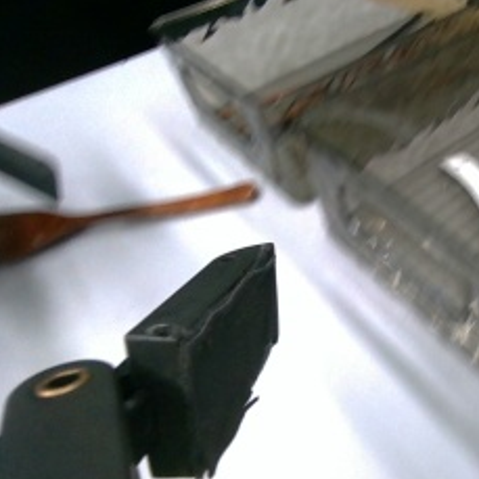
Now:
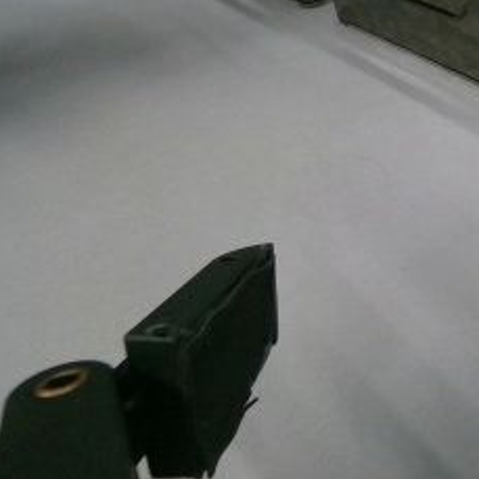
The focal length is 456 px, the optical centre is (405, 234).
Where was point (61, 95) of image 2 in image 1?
[24, 331]
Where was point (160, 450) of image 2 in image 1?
on the gripper
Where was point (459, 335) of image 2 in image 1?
out of view
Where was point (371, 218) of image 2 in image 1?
out of view
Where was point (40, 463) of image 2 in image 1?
on the gripper
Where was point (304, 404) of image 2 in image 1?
out of view
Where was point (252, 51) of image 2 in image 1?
hidden
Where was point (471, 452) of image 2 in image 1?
out of view
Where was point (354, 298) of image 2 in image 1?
out of view
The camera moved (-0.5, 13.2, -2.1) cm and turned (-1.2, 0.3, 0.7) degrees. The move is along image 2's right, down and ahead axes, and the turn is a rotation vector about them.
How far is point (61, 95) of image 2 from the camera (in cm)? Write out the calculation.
In image 1: (24, 331)
Lens distortion: small
Without the rotation = (24, 331) rotated by (1.2, -0.3, -0.7) degrees = (23, 326)
Parallax in y = 326 − 95 = 231 px
Pixels from centre = 326 − 234 = 92 px
Depth = (focal length × move down − pixels from centre × move ahead) / parallax = (456 × 13.2 − 92 × (-2.1)) / 231 = (6019.2 − (-193.2)) / 231 = 6212.4 / 231 = 26.9 cm
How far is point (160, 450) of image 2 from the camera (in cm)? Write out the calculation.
In image 1: it moves with the camera, so can't triangulate
Depth ≈ 6.2 cm
